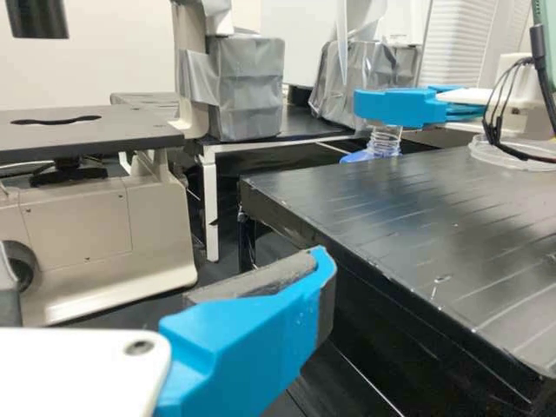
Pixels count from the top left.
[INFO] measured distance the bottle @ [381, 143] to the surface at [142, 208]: 27.0 cm.
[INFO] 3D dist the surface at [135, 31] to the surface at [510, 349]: 97.3 cm.
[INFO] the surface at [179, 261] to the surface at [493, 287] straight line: 33.5 cm.
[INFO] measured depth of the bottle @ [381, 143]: 42.7 cm.
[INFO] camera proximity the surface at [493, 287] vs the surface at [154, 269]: The surface at [493, 287].
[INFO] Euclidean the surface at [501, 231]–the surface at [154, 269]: 33.9 cm.
